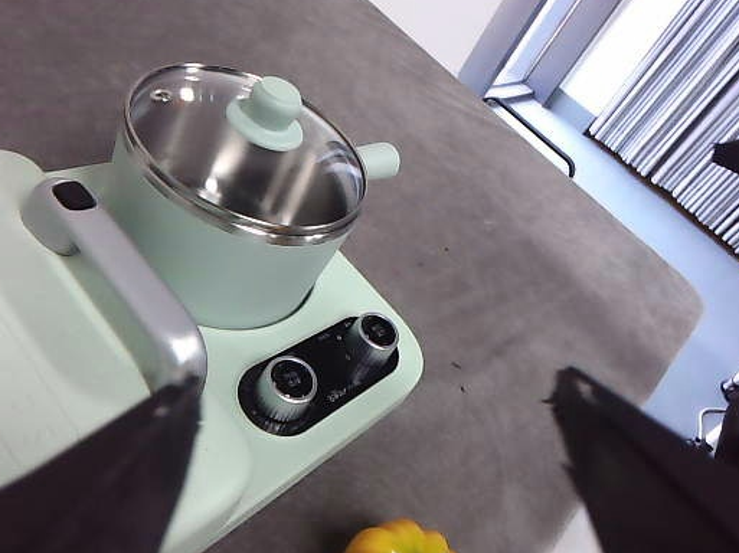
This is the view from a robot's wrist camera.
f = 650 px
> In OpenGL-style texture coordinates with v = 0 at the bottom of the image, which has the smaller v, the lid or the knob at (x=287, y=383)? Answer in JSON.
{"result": "the knob"}
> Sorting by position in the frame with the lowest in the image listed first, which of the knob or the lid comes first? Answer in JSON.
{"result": "the knob"}
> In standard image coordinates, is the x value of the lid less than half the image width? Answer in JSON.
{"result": "yes"}
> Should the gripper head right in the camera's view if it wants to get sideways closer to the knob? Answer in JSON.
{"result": "no"}
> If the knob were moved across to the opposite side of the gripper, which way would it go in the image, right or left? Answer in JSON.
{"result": "right"}
